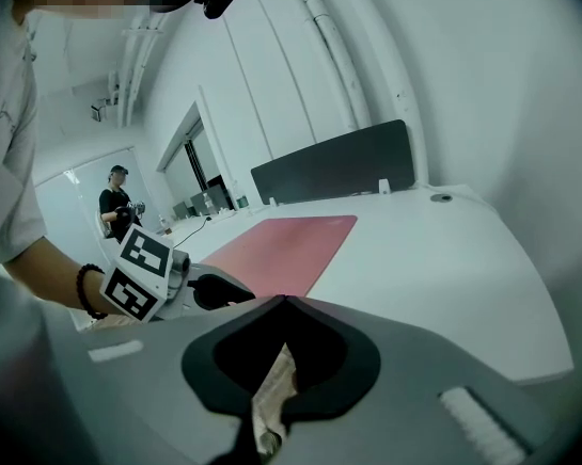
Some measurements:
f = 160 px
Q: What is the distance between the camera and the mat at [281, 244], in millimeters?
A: Around 474 millimeters.
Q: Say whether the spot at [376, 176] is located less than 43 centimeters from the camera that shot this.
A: no
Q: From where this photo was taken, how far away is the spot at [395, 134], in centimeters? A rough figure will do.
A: I'd estimate 43 centimeters.
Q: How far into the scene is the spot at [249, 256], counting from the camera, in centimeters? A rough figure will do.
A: 47 centimeters from the camera.
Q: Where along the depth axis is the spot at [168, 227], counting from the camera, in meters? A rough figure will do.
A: Depth: 1.45 meters.
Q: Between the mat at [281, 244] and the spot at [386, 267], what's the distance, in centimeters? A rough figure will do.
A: About 29 centimeters.
